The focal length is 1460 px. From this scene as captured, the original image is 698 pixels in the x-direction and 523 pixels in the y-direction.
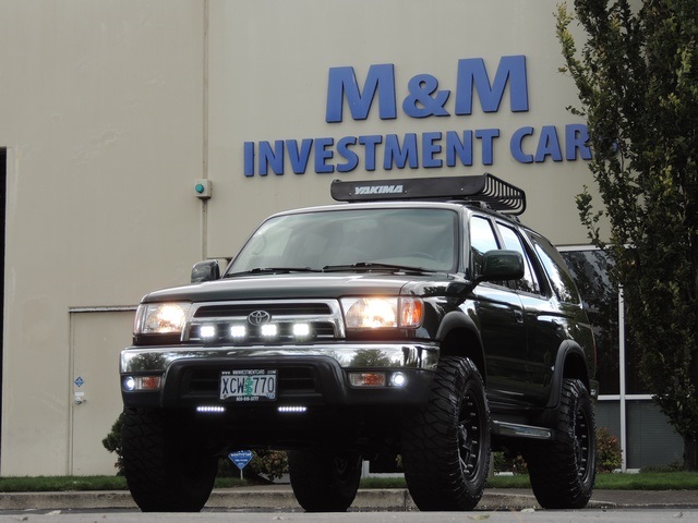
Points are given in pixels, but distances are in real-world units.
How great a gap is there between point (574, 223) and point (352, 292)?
482 inches

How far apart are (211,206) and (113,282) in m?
1.93

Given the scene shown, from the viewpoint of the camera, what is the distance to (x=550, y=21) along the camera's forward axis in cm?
2025

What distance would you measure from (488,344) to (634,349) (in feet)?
35.9

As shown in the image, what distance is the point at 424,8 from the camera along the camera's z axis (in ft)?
68.7

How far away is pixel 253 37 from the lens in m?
21.8

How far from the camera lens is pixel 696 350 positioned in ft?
59.6

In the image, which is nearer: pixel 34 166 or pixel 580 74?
pixel 580 74

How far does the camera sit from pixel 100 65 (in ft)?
74.1

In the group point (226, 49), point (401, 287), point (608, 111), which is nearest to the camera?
point (401, 287)

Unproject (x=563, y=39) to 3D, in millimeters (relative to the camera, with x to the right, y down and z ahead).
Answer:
(2703, -2799, 18469)

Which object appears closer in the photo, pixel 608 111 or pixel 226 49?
pixel 608 111

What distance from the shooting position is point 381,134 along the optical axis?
68.3ft

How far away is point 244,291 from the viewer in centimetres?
827

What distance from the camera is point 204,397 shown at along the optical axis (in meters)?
8.01

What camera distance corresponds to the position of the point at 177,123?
867 inches

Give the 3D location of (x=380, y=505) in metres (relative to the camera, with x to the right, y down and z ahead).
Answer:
(0.32, 2.50, 15.00)

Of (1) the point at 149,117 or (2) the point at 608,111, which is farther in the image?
(1) the point at 149,117

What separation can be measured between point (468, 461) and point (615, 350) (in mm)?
11642

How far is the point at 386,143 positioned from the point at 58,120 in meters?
5.44

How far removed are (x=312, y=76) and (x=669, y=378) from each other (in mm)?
6936

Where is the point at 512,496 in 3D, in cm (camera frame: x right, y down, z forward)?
(159, 229, 1430)

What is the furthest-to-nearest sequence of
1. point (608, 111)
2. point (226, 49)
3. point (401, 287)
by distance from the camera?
point (226, 49) > point (608, 111) > point (401, 287)
